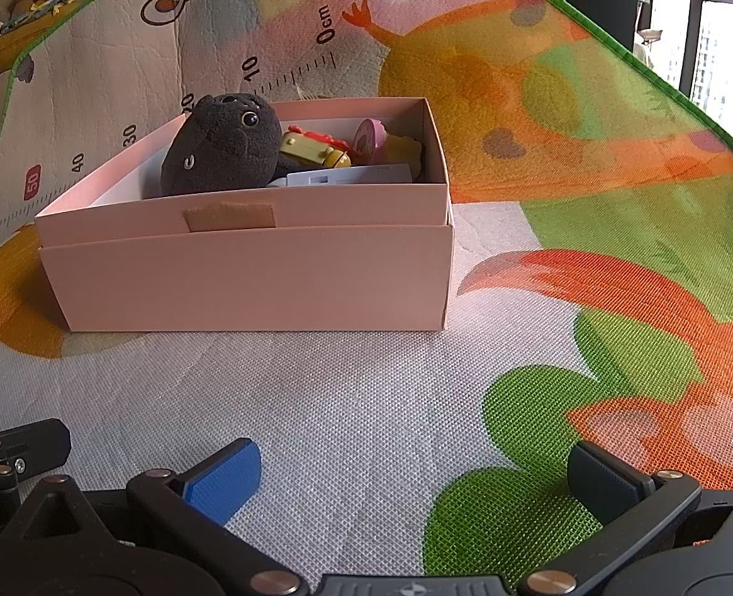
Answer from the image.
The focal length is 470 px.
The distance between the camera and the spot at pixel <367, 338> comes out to 0.203m.
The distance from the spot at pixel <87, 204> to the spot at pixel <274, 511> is 0.199m.
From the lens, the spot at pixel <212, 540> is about 0.065m away.
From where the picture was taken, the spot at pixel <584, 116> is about 0.352m away.
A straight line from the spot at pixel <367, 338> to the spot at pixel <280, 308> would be 0.040m long.
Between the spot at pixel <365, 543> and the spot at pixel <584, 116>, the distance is 0.374m.
